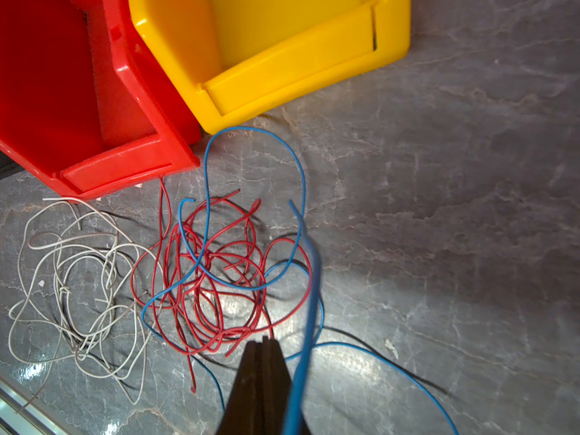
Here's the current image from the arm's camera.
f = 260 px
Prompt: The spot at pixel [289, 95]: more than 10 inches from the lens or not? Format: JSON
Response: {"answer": false}

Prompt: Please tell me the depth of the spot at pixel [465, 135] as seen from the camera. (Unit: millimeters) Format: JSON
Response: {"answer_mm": 156}

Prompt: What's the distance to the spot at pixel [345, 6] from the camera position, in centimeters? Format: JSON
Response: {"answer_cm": 16.3}

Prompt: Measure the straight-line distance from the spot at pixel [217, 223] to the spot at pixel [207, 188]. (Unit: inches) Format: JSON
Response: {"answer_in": 1.0}

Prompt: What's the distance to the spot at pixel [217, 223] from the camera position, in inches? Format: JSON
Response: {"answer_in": 7.5}

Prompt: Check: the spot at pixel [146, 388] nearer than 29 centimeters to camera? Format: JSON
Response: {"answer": true}

